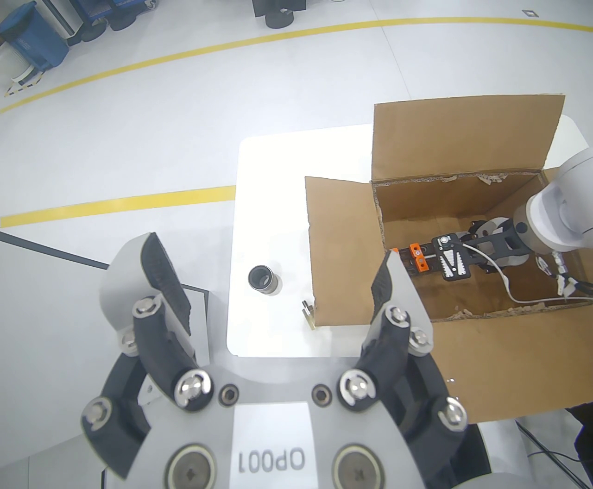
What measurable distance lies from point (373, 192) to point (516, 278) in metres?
0.35

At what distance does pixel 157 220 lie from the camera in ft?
4.30

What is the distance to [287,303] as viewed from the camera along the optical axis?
49.0 cm

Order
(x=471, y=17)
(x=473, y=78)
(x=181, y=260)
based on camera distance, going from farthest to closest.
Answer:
(x=471, y=17)
(x=473, y=78)
(x=181, y=260)

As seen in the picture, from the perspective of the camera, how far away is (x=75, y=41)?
2.31 meters

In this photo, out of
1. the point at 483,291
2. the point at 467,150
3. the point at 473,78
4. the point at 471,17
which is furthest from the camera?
the point at 471,17

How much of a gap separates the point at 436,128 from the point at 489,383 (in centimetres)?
35.5

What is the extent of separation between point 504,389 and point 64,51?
163.03 inches

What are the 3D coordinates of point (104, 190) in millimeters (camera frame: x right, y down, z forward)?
(-1181, -341, 1434)

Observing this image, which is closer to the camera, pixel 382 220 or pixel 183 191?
pixel 382 220

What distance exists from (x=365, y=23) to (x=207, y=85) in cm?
141.9

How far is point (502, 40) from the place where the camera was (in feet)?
4.91

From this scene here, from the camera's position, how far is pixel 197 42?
75.24 inches

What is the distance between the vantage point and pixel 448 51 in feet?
4.97

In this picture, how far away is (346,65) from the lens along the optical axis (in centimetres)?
158.2

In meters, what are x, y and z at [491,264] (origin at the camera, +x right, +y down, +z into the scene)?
(0.337, 0.038, 0.337)

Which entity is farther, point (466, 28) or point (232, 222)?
point (466, 28)

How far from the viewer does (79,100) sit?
72.31 inches

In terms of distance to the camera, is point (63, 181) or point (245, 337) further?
point (63, 181)

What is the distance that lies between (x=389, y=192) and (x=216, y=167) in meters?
1.22

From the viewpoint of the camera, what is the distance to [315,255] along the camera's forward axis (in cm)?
31.7

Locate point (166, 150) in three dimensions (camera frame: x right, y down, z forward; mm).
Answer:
(-792, -624, 1496)

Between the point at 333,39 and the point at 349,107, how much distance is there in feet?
2.55
